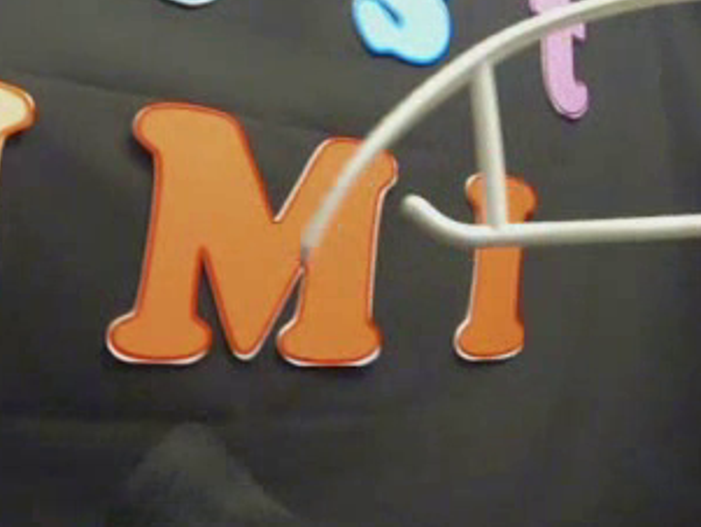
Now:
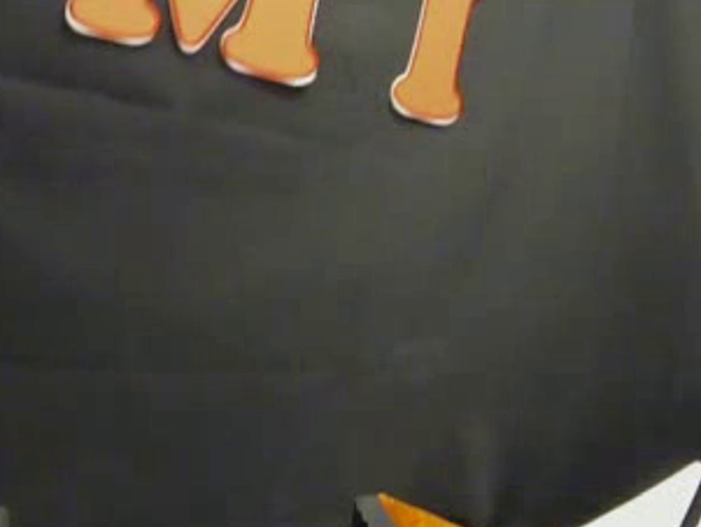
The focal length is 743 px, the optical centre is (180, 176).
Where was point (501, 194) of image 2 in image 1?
[574, 407]
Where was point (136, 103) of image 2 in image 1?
[193, 419]
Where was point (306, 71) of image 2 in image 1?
[369, 349]
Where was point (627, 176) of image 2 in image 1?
[690, 347]
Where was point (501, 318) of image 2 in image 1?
[586, 523]
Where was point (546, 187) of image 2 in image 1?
[615, 385]
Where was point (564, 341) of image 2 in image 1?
[648, 523]
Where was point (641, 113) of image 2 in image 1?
[696, 280]
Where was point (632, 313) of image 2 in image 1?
out of view
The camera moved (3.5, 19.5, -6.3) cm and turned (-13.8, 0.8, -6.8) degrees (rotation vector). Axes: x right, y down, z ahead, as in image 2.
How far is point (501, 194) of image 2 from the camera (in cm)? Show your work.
Match in image 1: (574, 407)
Lens distortion: too large to triangulate
Depth ~ 114.4 cm
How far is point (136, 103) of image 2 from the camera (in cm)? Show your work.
Match in image 1: (193, 419)
Lens distortion: too large to triangulate
Depth ~ 84.9 cm
